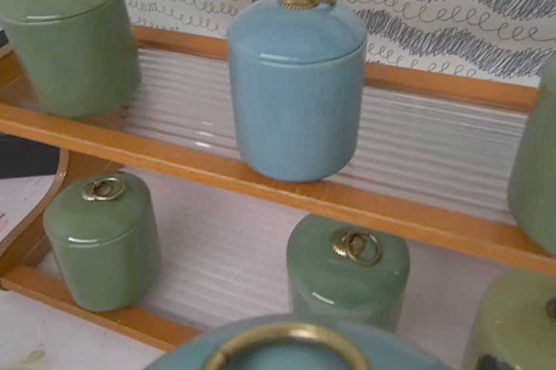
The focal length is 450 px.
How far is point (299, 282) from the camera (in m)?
0.28
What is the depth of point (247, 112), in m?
0.24
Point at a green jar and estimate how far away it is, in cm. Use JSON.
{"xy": [64, 17], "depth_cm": 26.9}
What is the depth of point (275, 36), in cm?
21.8
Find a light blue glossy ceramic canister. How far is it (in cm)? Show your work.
Location: (296, 39)
Endpoints: (230, 83), (363, 83)
Apparent size = 363 - 230 = 133 px
Physical size ~ 6.9 cm
Depth = focal length * physical size / apparent size = 450 * 6.9 / 133 = 23.3 cm
